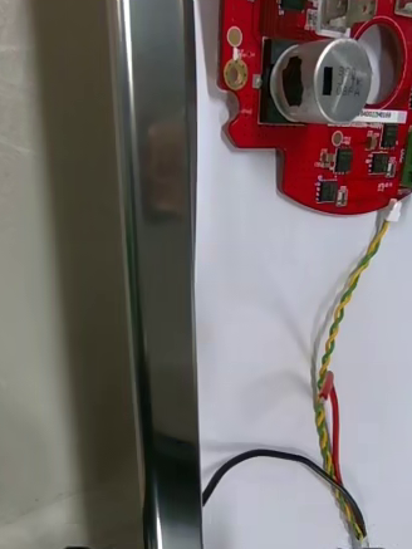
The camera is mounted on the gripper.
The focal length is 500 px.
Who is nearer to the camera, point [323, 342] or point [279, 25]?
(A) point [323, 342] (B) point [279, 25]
B
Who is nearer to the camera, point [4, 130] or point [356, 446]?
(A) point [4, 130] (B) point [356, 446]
A
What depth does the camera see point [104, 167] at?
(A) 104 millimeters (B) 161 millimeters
A
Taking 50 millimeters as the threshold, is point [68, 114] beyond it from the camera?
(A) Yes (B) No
A
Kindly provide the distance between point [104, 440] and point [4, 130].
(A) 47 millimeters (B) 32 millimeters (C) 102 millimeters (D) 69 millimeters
D
